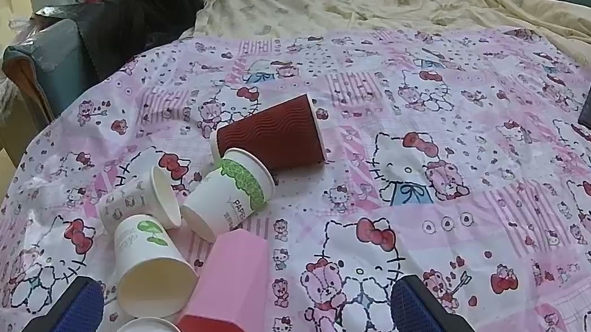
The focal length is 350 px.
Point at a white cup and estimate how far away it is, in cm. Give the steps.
Position in the image: (238, 188)
Endpoints: (197, 234), (260, 161)
Size in the image = sqrt((260 - 197)**2 + (234 - 161)**2) = 96 px
Actual size ~ 9.5 cm
Distance from the camera = focal length * actual size / size in the image = 350 * 9.5 / 96 = 34.6 cm
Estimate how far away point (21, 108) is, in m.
0.737
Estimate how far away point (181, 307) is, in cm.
29.6
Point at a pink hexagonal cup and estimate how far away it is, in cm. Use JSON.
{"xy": [222, 320], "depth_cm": 22.4}
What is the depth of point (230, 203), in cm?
33.6
